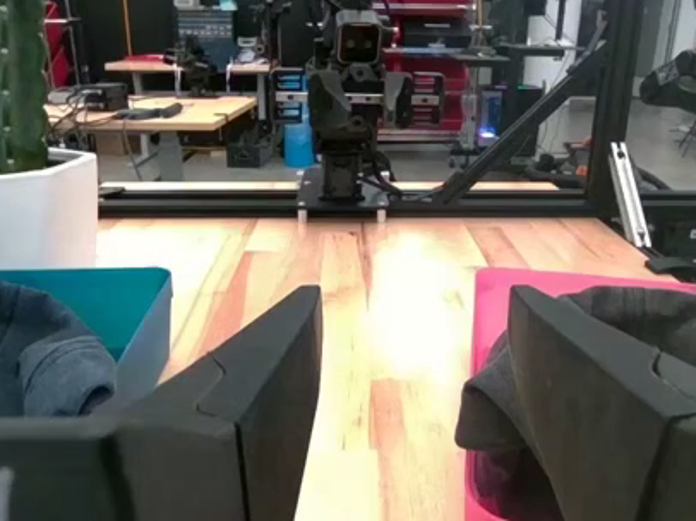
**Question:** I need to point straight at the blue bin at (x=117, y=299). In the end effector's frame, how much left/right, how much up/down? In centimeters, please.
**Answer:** left 21.3 and down 15.8

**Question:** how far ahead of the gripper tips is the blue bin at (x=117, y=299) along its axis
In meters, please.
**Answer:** 0.298

